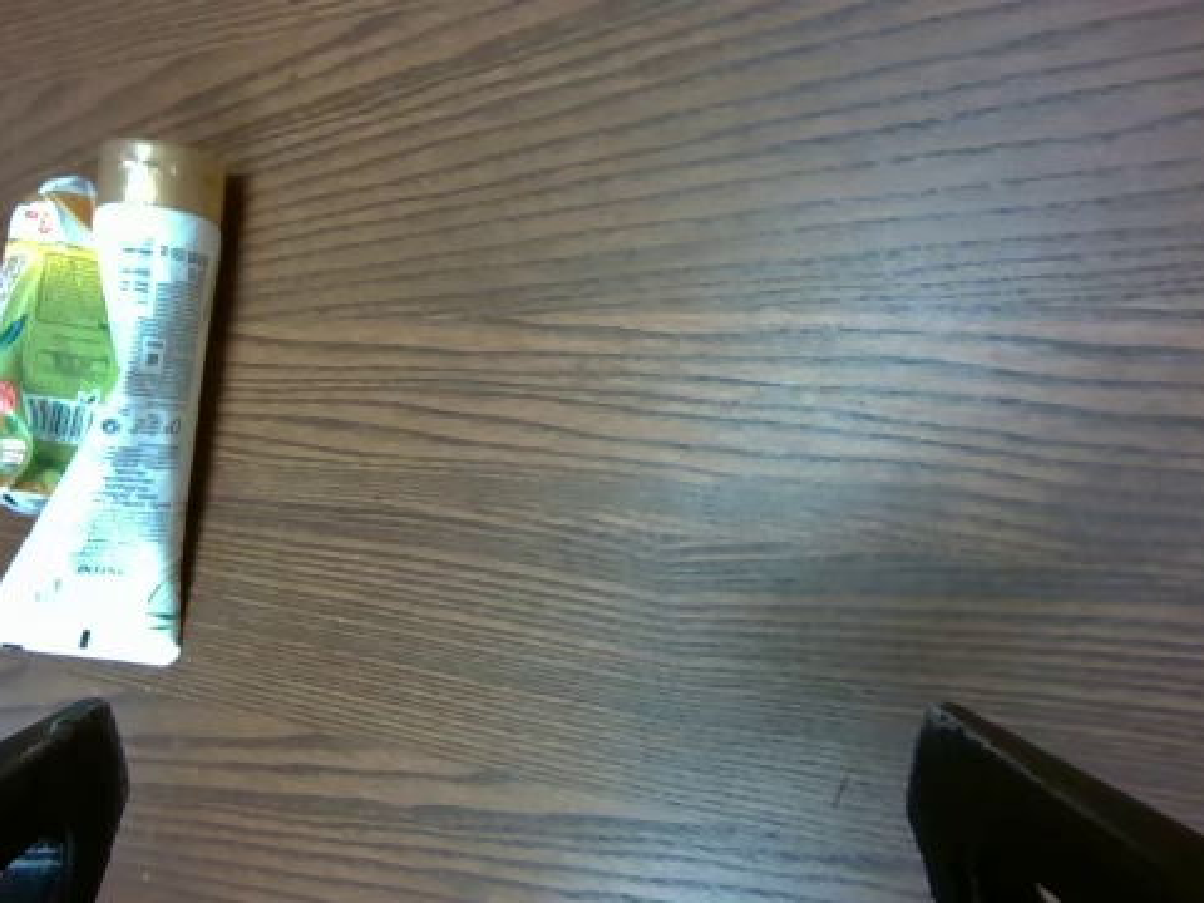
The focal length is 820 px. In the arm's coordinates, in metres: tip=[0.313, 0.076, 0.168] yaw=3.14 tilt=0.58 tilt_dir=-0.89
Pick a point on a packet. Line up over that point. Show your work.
Packet: pixel (48, 362)
Where the gripper would land: (728, 563)
Gap right in the image ~ -0.271 m
Gap up in the image ~ 0.072 m
Image right, in the arm's axes = (cos(yaw), sin(yaw)) = (cos(3.14), sin(3.14)) = (-1.000, 0.002)
Image up, in the arm's axes = (-sin(yaw), cos(yaw)) = (-0.002, -1.000)
Move = gap right * image right + gap up * image up = -0.271 * (-1.000, 0.002) + 0.072 * (-0.002, -1.000) = (0.271, -0.073) m
New position = tip + move = (0.313, 0.076) + (0.271, -0.073) = (0.584, 0.003) m
Distance to move = sqrt(0.271**2 + (-0.073)**2) = 0.281 m
Already lined up (within 0.02 m)? 0.281 >= 0.02, so no
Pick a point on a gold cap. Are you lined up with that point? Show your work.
Gold cap: pixel (159, 174)
Where the gripper would land: (728, 563)
Gap right in the image ~ -0.205 m
Gap up in the image ~ 0.140 m
Image right, in the arm's axes = (cos(yaw), sin(yaw)) = (cos(3.14), sin(3.14)) = (-1.000, 0.002)
Image up, in the arm's axes = (-sin(yaw), cos(yaw)) = (-0.002, -1.000)
Move = gap right * image right + gap up * image up = -0.205 * (-1.000, 0.002) + 0.140 * (-0.002, -1.000) = (0.205, -0.140) m
New position = tip + move = (0.313, 0.076) + (0.205, -0.140) = (0.518, -0.064) m
Distance to move = sqrt(0.205**2 + (-0.140)**2) = 0.248 m
Lined up (within 0.02 m)? 0.248 >= 0.02, so no
